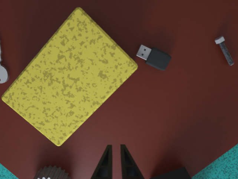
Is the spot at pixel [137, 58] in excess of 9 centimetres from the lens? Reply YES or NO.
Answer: YES.
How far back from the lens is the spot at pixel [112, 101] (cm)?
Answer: I'd estimate 21 centimetres.
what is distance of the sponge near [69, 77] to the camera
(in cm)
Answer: It's about 16 centimetres away.
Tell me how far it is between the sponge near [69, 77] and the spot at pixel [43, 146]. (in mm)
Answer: 109 millimetres or so.
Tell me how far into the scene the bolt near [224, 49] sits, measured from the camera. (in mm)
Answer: I'd estimate 192 millimetres.
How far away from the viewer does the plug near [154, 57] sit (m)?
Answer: The plug near [154, 57] sits about 0.19 metres away.
